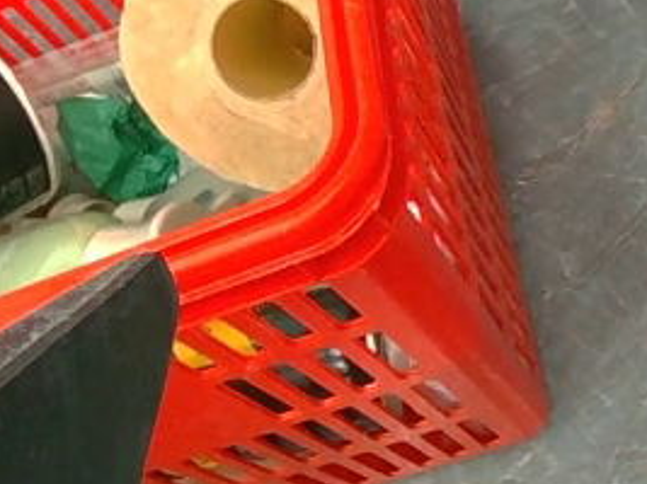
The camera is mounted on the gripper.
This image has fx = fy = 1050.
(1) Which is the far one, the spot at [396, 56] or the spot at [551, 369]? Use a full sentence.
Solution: As for the spot at [396, 56] and the spot at [551, 369], the farther away is the spot at [551, 369].
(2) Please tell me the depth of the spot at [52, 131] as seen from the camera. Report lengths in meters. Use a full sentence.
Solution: The distance from the camera to the spot at [52, 131] comes out to 0.52 m.
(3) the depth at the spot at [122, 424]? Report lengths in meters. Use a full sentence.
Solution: The camera sees the spot at [122, 424] at a depth of 0.13 m.
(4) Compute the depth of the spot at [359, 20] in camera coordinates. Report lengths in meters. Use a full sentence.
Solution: The camera is separated from the spot at [359, 20] by 0.24 m.
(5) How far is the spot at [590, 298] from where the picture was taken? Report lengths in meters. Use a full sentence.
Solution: The spot at [590, 298] lies at roughly 0.44 m from the camera.
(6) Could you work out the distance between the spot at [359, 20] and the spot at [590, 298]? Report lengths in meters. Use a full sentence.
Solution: The distance from the spot at [359, 20] to the spot at [590, 298] is 0.24 m.
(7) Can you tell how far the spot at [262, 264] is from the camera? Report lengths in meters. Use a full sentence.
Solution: From the lens, the spot at [262, 264] is about 0.23 m away.
